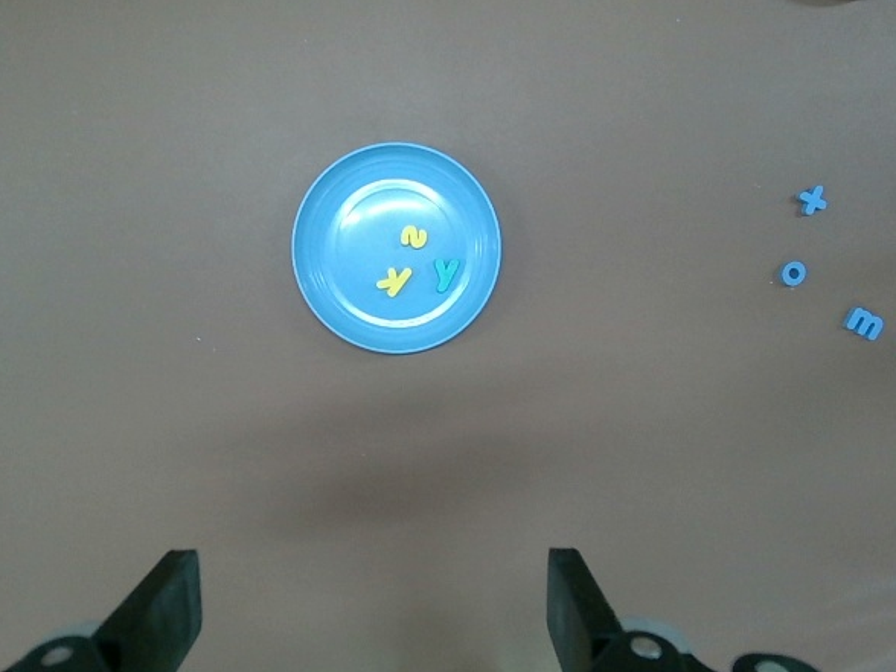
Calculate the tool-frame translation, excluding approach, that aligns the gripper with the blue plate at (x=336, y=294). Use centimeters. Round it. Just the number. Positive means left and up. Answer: (+7, +7)
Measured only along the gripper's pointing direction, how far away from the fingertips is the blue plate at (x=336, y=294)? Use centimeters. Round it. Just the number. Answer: 42
